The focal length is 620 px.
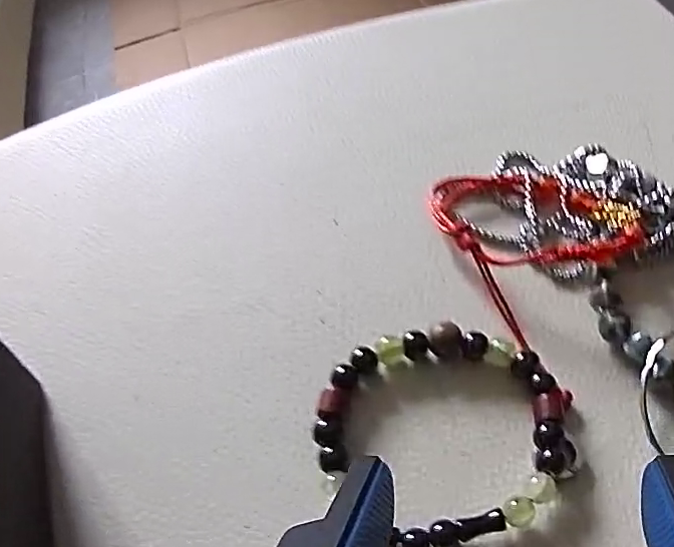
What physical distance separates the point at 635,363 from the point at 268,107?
0.517 ft

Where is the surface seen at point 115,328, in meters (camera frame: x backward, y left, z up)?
(-0.179, 0.068, -0.015)

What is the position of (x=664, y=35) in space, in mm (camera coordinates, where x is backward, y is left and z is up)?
(-248, -147, 117)

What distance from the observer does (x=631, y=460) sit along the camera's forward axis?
145 millimetres

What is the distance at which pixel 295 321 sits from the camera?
0.18 m

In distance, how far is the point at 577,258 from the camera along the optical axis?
16.4 centimetres

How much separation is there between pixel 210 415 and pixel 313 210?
7.3 cm

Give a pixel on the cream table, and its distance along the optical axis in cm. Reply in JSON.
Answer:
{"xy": [207, 173], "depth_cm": 21.1}

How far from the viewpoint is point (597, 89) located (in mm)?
226

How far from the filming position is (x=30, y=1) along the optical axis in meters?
0.94

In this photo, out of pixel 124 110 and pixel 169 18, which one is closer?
pixel 124 110

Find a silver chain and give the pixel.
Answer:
(656, 201)

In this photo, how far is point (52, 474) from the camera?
15.5 cm

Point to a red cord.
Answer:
(509, 224)

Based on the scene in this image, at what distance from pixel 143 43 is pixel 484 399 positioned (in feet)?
3.45

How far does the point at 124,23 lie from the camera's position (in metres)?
1.07

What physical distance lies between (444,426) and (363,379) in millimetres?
25

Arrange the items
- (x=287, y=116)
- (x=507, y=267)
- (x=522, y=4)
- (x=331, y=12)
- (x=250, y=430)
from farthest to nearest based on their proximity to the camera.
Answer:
1. (x=331, y=12)
2. (x=522, y=4)
3. (x=287, y=116)
4. (x=507, y=267)
5. (x=250, y=430)

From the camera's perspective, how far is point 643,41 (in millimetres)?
244

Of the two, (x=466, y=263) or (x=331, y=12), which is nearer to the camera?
(x=466, y=263)
